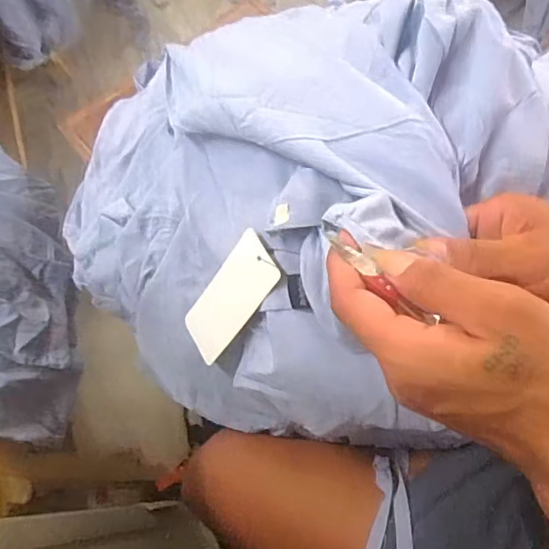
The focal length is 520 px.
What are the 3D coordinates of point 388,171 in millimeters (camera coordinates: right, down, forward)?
(71, -62, 319)

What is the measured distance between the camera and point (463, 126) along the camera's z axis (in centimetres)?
35.2

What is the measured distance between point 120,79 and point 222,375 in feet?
3.68

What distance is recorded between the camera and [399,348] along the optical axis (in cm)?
22.1

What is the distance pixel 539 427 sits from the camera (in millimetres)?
204

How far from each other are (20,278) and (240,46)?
40.5 cm

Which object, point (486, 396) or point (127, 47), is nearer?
point (486, 396)

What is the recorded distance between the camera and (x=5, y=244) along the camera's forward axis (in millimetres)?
674

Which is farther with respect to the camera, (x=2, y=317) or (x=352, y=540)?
(x=2, y=317)

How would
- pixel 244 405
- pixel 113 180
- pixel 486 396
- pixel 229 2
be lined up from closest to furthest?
pixel 486 396 → pixel 244 405 → pixel 113 180 → pixel 229 2

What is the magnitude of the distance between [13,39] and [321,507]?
0.97m

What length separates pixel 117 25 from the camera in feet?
4.63

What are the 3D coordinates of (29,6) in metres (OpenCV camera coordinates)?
(-0.409, -0.454, 0.999)

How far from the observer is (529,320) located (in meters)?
0.20

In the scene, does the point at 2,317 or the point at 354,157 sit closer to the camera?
the point at 354,157

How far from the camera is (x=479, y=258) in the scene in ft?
0.93

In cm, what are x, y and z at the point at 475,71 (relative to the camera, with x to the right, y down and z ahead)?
(13.9, -13.9, 35.3)

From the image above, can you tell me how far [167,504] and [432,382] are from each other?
64.9cm

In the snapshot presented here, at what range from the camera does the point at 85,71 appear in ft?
4.53

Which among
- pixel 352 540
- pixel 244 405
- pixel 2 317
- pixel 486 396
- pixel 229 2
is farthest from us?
pixel 229 2

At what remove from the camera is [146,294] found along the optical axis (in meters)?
0.46

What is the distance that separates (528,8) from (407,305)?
1091 millimetres

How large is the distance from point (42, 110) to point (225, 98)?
3.500 feet
